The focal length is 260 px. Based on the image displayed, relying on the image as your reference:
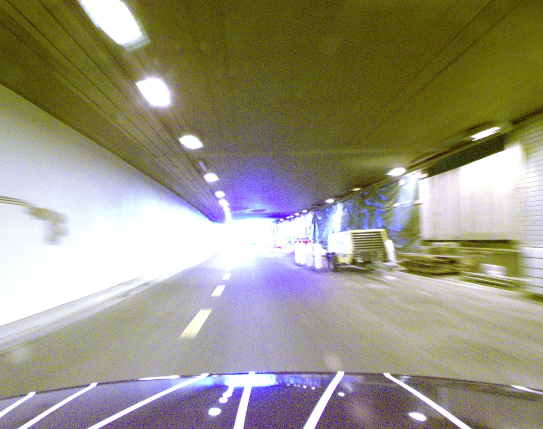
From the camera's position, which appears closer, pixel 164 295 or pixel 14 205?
pixel 14 205

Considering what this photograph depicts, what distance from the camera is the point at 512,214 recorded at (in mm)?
7784

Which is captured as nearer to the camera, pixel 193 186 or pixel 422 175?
pixel 422 175

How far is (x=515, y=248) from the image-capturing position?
7651 millimetres

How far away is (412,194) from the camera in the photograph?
1223 cm

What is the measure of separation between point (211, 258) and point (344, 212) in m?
11.3

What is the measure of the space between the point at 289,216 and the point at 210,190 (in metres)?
23.1

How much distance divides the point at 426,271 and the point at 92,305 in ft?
34.0

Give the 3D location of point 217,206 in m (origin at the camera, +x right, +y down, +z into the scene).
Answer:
(-4.76, -0.62, 22.43)

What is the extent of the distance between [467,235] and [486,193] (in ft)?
4.77

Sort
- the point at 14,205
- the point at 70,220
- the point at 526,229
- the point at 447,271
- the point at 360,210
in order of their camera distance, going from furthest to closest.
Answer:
the point at 360,210
the point at 447,271
the point at 526,229
the point at 70,220
the point at 14,205

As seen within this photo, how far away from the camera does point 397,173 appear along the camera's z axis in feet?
40.4

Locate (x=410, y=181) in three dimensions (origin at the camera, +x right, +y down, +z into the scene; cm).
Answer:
(608, -138, 1240)

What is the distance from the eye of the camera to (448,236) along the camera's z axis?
10058mm

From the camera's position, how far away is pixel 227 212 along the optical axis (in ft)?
89.2

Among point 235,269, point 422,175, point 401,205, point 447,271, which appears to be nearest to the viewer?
point 447,271

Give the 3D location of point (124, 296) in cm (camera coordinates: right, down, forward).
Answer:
(-449, 247, 748)

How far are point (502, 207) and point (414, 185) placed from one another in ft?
13.9

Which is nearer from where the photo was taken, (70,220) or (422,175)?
(70,220)

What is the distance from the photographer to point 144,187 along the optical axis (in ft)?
36.2

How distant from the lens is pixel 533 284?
592 centimetres

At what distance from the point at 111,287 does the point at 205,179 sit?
5.57 metres

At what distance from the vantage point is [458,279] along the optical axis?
889 cm
